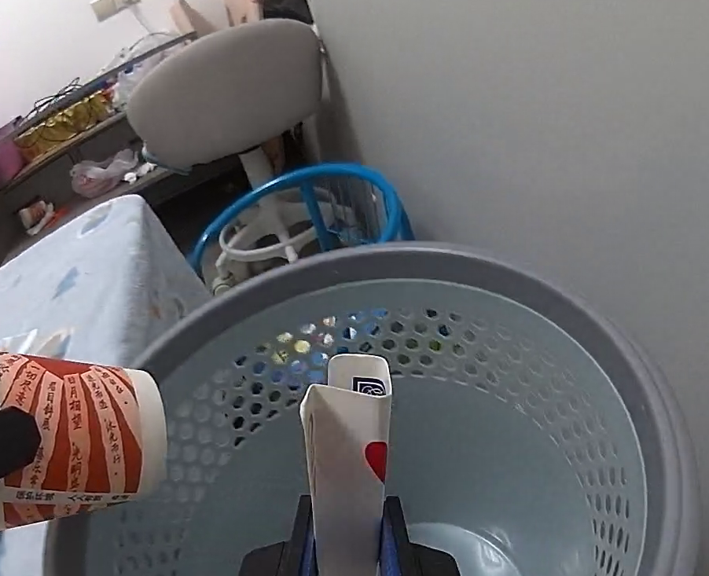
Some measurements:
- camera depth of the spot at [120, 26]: 143.8 centimetres
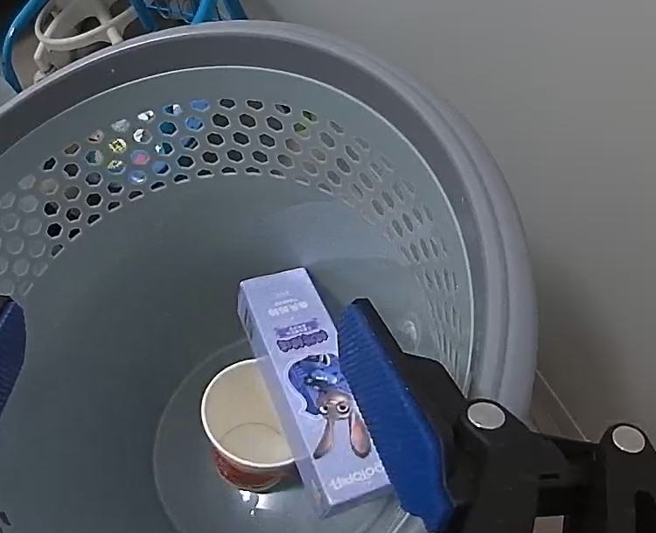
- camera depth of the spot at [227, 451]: 28.8 centimetres
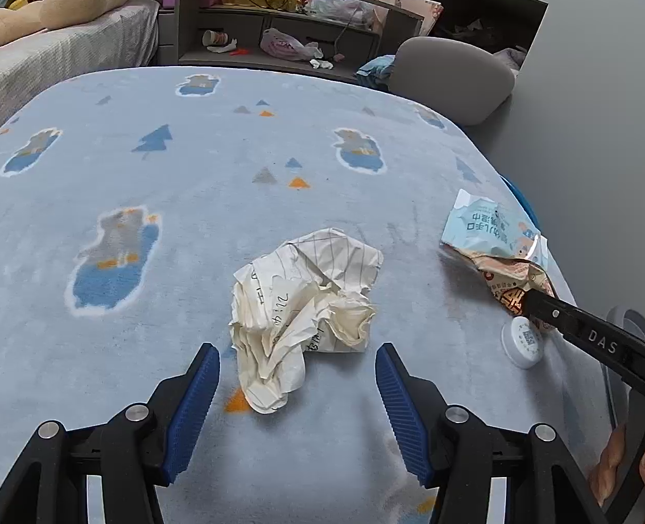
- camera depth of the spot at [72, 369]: 11.4 centimetres
